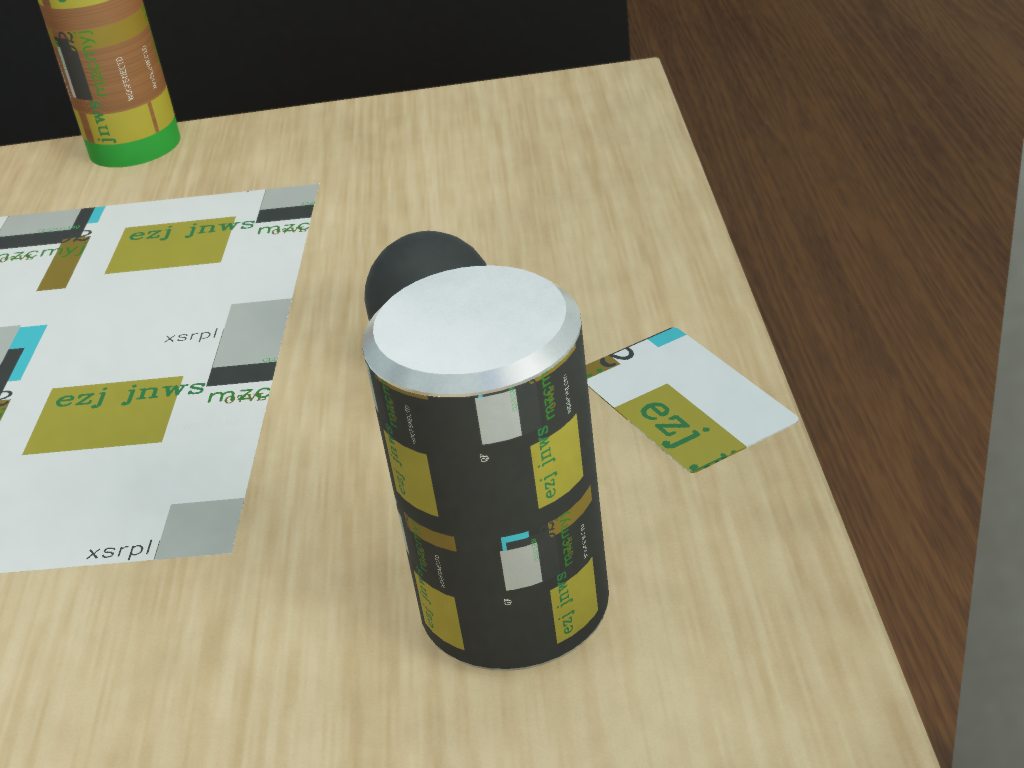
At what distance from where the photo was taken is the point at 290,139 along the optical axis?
812mm

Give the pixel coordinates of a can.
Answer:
(492, 462)

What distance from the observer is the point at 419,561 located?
44.0 cm

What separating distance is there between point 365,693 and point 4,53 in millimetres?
796

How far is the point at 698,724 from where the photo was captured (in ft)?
1.411

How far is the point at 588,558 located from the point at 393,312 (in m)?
0.102

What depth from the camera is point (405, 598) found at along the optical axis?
1.608 feet

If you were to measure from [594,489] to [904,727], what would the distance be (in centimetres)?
11.9

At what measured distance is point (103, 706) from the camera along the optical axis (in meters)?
0.465

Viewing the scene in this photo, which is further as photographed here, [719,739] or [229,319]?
[229,319]

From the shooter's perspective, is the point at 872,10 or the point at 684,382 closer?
the point at 684,382

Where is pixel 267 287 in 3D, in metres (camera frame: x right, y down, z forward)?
(-0.120, -0.048, 0.676)

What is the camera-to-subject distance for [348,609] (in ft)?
1.604

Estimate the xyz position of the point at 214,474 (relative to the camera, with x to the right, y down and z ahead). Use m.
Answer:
(-0.121, 0.037, 0.560)

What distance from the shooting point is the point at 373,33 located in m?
1.085

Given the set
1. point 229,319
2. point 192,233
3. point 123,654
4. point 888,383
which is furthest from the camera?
point 888,383

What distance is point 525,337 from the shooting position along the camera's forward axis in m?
0.397

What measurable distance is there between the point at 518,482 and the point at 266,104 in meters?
0.779
